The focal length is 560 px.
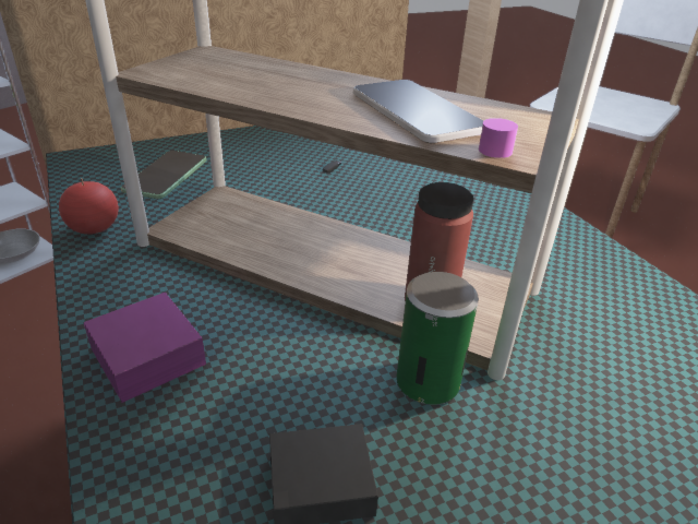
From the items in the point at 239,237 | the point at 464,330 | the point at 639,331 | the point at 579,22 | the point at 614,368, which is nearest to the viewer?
the point at 579,22

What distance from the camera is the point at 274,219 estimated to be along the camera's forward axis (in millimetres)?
812

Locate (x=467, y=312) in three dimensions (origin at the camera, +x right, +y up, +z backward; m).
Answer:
(0.105, -0.045, -0.498)

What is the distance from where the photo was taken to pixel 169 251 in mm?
766

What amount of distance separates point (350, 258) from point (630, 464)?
1.277ft

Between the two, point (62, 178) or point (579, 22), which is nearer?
point (579, 22)

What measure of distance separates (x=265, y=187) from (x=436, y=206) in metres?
0.44

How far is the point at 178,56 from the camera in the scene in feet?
2.37

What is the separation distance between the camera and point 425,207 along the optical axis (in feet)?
1.88

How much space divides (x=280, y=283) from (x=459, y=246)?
22.8cm

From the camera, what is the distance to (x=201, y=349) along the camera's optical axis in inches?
22.93

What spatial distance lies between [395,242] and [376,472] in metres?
0.35

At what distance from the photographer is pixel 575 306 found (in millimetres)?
702

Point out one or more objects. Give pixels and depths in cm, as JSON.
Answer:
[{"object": "jar", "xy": [440, 230], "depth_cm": 57.3}, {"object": "phone", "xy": [420, 110], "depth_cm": 56.6}, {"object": "box", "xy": [145, 345], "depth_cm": 56.3}, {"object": "cylinder", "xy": [497, 138], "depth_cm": 48.9}]

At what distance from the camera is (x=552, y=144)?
0.45 meters

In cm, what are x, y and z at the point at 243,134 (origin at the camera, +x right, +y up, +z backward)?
(-20.7, 25.0, -110.9)

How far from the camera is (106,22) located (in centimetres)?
61.6

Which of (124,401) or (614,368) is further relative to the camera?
(614,368)
